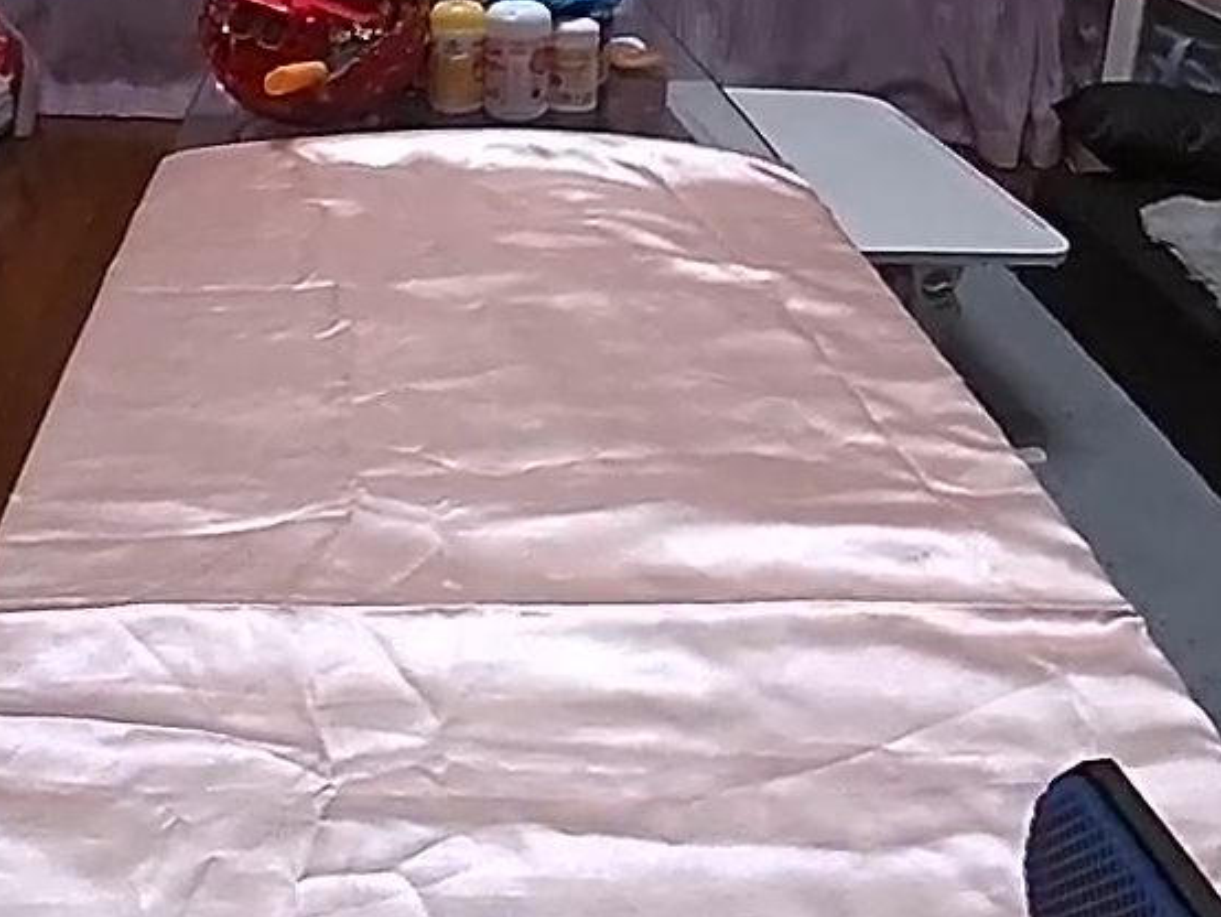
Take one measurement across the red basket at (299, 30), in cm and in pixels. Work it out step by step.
Physical span ≈ 20.5 cm
Endpoints: (201, 30), (426, 30)
Span in the image = 426 - 201 = 225 px
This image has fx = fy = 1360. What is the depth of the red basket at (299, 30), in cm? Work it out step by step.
Depth = focal length * physical span / span in the image = 1360 * 20.5 / 225 = 123.9 cm
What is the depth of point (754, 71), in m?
2.545
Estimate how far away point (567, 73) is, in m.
1.255
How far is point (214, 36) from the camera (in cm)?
119.4
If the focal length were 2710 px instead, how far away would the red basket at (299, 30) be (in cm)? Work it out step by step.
Depth = focal length * physical span / span in the image = 2710 * 20.5 / 225 = 246.9 cm
